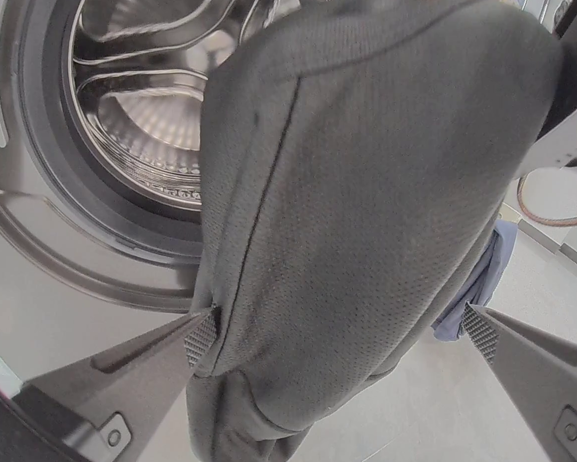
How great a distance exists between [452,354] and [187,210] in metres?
0.723

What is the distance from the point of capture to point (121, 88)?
0.356 metres

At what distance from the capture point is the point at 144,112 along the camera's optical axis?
1.271 feet

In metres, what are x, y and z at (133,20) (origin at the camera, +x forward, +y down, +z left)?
(0.293, -0.304, 0.258)

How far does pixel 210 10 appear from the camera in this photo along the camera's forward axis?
1.010 feet

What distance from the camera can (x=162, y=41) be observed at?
0.323 metres

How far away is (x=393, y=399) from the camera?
18.65 inches

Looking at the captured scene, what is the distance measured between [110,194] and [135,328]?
15.1 centimetres

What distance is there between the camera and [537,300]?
887 mm

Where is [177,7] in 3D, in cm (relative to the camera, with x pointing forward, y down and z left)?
(29.7, -32.8, 19.0)

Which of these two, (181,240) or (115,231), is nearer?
(115,231)

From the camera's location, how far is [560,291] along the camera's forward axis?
3.341ft

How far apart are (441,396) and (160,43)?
0.877m

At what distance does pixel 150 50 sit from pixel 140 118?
113 mm

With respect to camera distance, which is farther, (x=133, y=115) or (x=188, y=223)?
(x=133, y=115)

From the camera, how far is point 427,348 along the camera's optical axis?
0.598 meters

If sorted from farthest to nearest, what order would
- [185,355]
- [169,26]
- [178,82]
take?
[178,82], [169,26], [185,355]

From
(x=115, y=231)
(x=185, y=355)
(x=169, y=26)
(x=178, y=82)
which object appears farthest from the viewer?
(x=178, y=82)

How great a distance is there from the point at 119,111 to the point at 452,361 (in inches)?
35.91

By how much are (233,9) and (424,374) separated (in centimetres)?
83.2

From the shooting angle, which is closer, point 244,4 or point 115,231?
point 115,231

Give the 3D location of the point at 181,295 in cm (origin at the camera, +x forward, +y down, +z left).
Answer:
(27.4, 7.1, 11.4)

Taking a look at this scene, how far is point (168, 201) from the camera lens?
271mm
